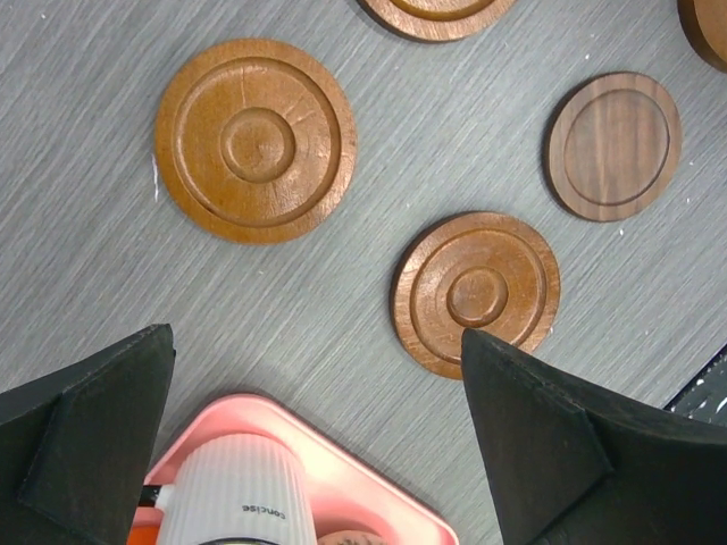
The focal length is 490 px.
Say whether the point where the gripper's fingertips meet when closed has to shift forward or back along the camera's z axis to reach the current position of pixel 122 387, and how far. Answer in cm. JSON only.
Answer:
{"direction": "back", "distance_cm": 4.1}

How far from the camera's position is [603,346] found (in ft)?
1.160

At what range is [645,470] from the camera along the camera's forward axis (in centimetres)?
6.7

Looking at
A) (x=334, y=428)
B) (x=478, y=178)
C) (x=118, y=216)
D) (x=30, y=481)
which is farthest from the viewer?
(x=334, y=428)

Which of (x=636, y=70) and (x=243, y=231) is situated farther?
(x=636, y=70)

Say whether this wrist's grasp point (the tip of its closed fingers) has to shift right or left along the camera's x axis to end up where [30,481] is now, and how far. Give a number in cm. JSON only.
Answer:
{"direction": "left", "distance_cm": 3.8}

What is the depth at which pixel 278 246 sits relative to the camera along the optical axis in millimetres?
289

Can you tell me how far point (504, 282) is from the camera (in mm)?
316

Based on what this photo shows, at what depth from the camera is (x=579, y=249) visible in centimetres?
33.1

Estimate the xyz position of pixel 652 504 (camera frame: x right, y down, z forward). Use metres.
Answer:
(0.037, 0.030, 0.066)

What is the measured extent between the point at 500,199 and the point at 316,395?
17.0 cm

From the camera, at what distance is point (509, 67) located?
29.3 centimetres

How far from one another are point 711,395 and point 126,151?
0.436 m

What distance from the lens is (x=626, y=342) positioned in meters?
0.356

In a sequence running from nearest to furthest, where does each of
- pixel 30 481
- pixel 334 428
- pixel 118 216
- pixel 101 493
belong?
pixel 30 481 → pixel 101 493 → pixel 118 216 → pixel 334 428

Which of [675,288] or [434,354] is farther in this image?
[675,288]

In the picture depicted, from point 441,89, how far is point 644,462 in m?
0.256

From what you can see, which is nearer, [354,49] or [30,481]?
[30,481]

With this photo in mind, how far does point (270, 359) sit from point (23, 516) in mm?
234

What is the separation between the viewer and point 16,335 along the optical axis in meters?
0.268

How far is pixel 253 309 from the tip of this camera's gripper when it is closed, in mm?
155

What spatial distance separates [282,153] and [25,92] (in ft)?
0.450

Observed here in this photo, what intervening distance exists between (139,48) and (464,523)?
0.378 meters

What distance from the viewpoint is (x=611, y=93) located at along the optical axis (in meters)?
0.303

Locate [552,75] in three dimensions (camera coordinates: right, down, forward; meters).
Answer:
(0.111, -0.117, 0.299)

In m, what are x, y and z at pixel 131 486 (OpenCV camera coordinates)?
(-0.056, 0.051, 0.112)

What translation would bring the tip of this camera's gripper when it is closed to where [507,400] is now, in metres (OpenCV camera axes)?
(0.047, 0.010, -0.035)
